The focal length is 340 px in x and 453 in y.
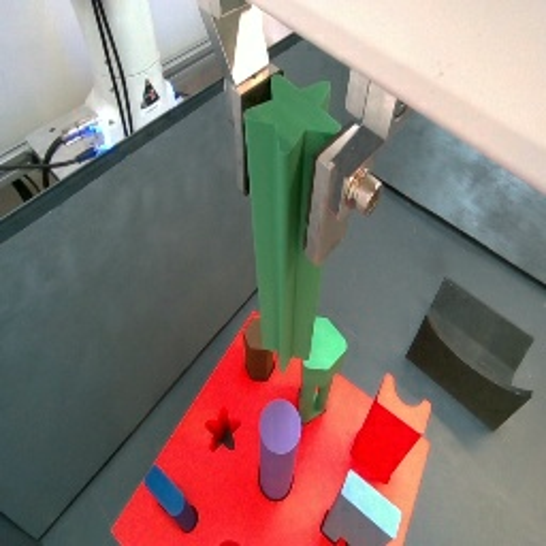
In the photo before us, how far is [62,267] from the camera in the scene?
1.184 feet

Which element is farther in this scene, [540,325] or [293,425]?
[540,325]

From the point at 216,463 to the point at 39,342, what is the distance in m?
0.209

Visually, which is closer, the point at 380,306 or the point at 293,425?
the point at 293,425

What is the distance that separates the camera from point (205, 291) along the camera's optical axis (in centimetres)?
45.4

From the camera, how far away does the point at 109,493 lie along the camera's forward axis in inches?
14.55

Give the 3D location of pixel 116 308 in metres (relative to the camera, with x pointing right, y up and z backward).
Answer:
(-0.176, -0.029, -0.390)

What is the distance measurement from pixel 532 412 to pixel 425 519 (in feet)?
0.613

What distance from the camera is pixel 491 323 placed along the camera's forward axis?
1.477 ft

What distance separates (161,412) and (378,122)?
1.288 ft

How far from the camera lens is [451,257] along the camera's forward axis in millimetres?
546

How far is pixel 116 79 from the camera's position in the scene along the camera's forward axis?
53.4 cm

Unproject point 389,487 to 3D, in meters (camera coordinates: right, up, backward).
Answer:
(0.122, -0.158, -0.329)

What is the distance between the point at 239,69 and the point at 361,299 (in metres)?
0.416

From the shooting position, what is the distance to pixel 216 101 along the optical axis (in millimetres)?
468

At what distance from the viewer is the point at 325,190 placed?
0.351 ft

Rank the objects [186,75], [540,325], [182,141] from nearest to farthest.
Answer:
1. [182,141]
2. [540,325]
3. [186,75]

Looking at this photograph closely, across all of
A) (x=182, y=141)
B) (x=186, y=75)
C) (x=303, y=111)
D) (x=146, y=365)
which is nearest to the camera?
(x=303, y=111)

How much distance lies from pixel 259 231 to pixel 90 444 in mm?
336

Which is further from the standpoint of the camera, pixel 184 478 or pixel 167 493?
pixel 184 478

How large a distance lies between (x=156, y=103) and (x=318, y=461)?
503 mm

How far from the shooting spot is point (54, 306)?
0.355m

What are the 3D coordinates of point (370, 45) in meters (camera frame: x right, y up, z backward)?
(0.022, 0.036, -0.069)
